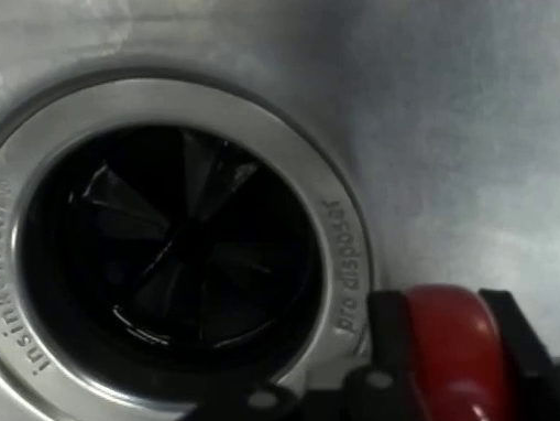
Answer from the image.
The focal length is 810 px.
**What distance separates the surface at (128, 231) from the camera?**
I'd say 25.0cm.

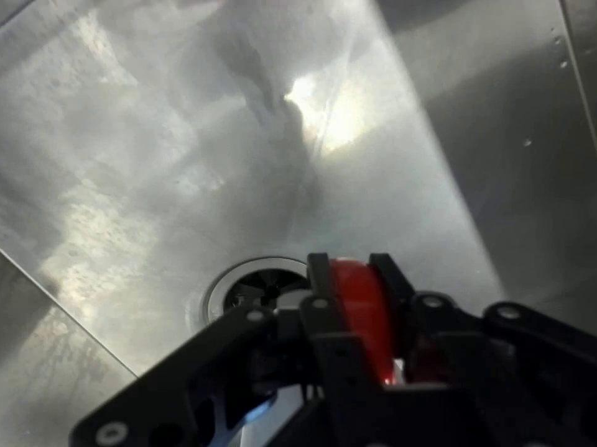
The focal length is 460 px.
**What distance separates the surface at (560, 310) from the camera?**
I'd say 41.9cm.

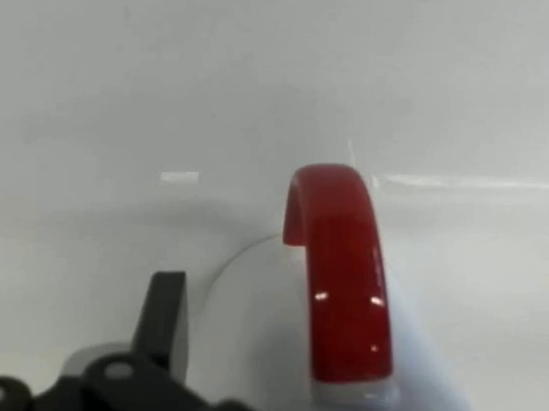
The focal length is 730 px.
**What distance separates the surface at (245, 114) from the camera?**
I'd say 22.7cm.

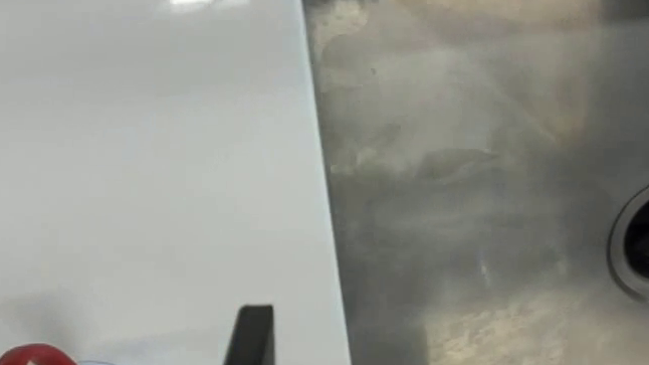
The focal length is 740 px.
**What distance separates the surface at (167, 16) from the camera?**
I'd say 35.0cm.

